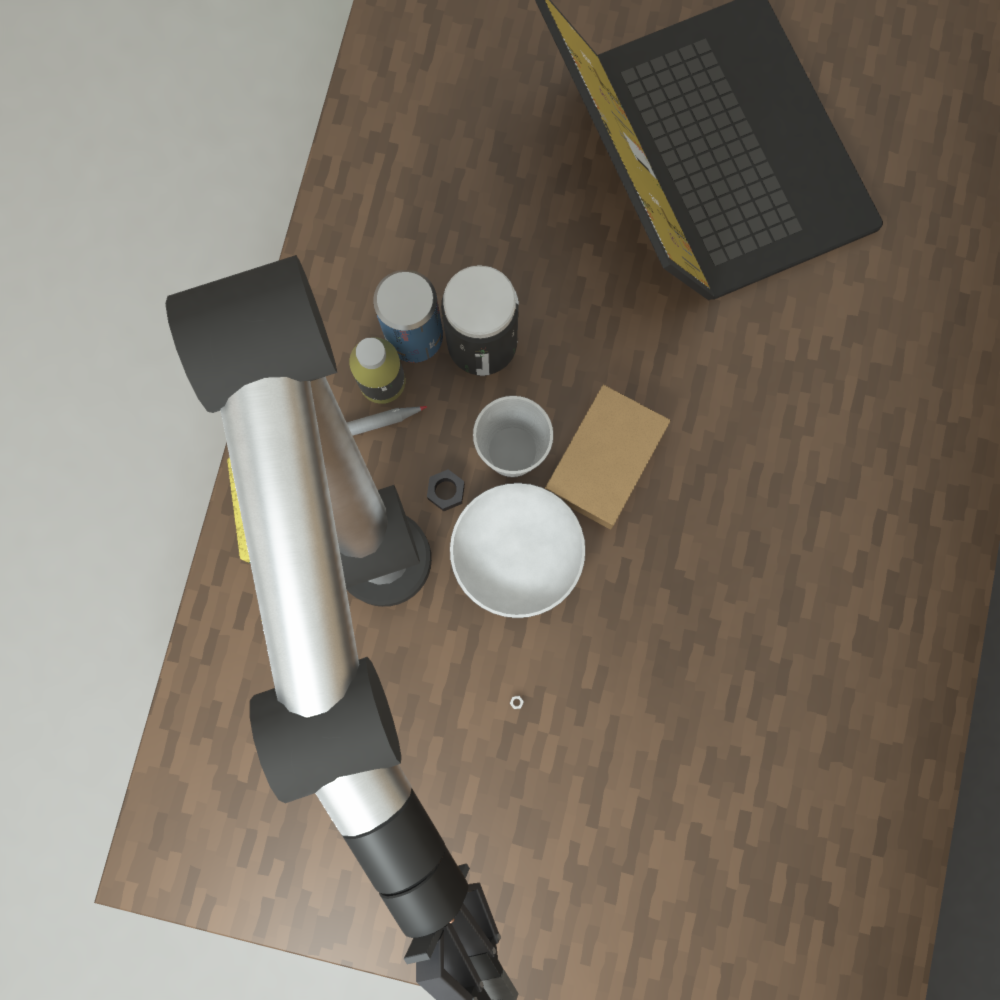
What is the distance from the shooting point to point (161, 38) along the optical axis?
203.2 cm

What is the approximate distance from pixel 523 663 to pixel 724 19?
79.9 centimetres

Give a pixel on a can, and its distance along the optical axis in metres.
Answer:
(409, 315), 1.100 metres

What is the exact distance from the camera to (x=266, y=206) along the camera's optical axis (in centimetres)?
197.5

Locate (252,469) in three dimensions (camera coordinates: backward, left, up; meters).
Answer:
(-0.684, 0.159, 0.020)

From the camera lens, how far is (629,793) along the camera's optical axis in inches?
44.81

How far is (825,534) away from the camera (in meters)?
1.184

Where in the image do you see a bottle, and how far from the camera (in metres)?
(377, 370), 1.121 metres

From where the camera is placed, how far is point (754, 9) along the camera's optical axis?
127.8 cm

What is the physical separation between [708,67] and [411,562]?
2.348 ft

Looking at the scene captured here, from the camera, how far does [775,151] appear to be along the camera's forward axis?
1.247 metres

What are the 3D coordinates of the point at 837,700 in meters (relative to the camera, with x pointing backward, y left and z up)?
(-1.153, -0.365, -0.217)

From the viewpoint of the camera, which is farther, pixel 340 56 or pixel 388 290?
pixel 340 56

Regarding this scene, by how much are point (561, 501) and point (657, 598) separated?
0.500ft

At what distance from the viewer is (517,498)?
1.173 meters

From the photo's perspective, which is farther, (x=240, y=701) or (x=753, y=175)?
(x=753, y=175)

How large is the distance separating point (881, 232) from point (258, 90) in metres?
1.272

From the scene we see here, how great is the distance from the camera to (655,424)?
1.171m

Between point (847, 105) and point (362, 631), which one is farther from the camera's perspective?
point (847, 105)
